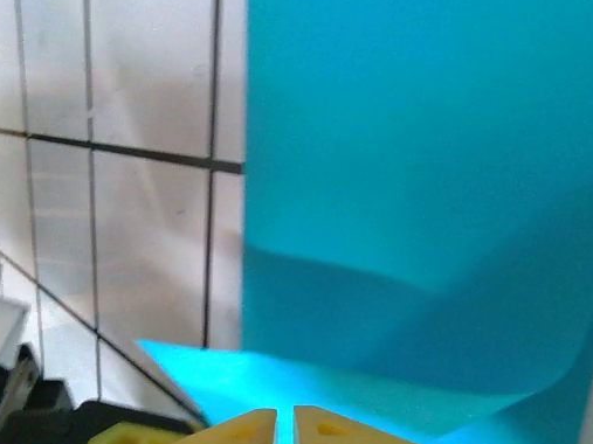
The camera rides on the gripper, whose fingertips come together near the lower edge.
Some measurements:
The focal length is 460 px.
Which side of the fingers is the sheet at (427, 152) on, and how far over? 3.1 centimeters to the right.
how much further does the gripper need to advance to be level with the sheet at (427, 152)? Approx. 3.2 centimeters.
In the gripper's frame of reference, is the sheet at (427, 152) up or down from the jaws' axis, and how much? 4.9 centimeters up.
